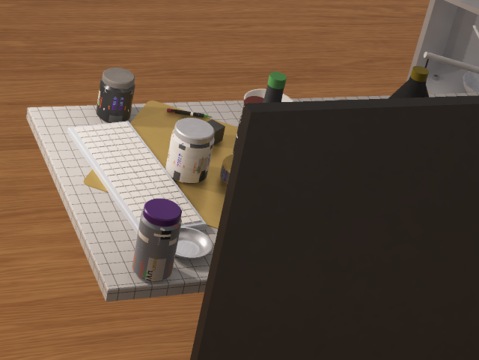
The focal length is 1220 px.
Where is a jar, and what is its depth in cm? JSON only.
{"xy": [157, 239], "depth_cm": 200.1}
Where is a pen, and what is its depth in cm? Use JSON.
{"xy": [187, 113], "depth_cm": 252.7}
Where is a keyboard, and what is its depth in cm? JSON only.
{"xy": [130, 171], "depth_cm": 229.1}
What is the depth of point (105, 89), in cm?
241.5
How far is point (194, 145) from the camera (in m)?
2.27
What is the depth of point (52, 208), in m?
3.63
